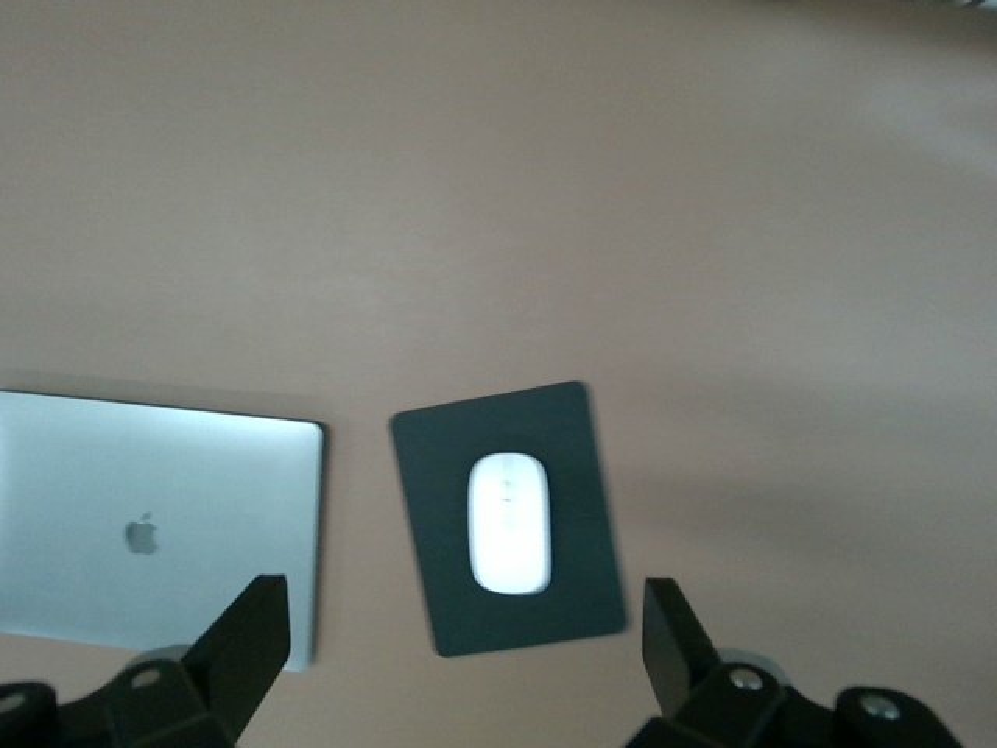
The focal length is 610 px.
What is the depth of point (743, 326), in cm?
46.6
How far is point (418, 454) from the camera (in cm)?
49.3
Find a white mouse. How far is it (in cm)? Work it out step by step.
Location: (507, 483)
Edge pixels: (506, 452), (511, 594)
Apparent span = sqrt((511 - 506)^2 + (594 - 452)^2) = 142 px
Real span ≈ 11.0 cm
Depth = focal length * real span / apparent span = 610 * 11.0 / 142 = 47.3 cm
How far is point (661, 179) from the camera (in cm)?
46.4
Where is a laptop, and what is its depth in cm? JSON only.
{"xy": [144, 513], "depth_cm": 50.4}
